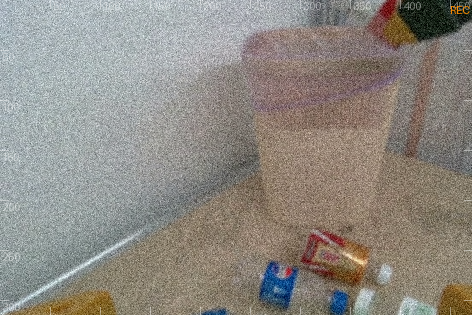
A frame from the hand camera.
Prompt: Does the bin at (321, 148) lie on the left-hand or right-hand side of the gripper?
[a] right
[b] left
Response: [a] right

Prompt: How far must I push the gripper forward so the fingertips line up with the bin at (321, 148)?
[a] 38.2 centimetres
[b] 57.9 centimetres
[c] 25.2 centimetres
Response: [a] 38.2 centimetres

